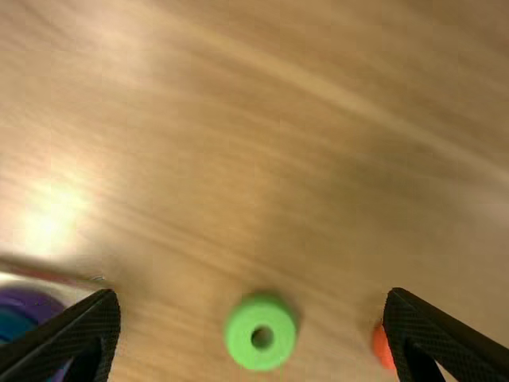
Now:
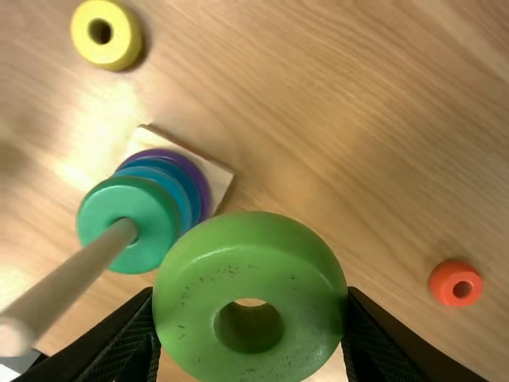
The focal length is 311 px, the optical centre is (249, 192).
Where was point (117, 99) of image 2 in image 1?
out of view
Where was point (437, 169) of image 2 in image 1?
[337, 222]
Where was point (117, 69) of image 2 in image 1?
out of view
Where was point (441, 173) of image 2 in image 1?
[343, 225]
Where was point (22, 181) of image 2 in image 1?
out of view
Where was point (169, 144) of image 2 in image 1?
[10, 278]
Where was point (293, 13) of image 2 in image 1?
[131, 101]
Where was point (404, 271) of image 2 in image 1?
[342, 345]
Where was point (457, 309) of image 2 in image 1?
hidden
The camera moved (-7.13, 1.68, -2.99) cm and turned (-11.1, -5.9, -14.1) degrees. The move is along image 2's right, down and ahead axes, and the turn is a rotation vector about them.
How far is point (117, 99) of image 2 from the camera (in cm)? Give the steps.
Same point in image 1: out of view, so can't triangulate
Depth ≈ 25.0 cm
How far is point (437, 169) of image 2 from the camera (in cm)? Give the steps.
Same point in image 1: (337, 222)
Lens distortion: small
Corrected for the turn = (337, 222) rotated by (11.1, 5.9, 14.1) degrees = (369, 187)
Shift in x = 369 − 437 = -68 px
Pixels from centre = 369 − 249 = 120 px
Depth = (focal length × move right − pixels from centre × move ahead) ÷ shift = (311 × (-7.13) − 120 × (-2.99)) ÷ (-68) = (-2217.43 − (-358.8)) ÷ (-68) = -1858.63 ÷ (-68) = 27.3 cm
